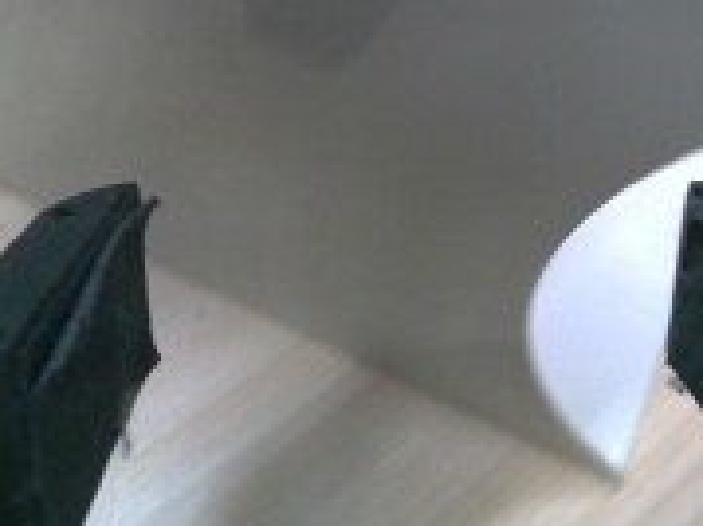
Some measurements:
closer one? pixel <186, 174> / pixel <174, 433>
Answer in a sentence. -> Pixel <186, 174> is closer to the camera.
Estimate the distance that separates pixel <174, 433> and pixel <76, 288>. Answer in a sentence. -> That's roughly 7.6 centimetres.
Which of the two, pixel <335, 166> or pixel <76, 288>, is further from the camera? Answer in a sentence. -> Pixel <335, 166> lies farther out.
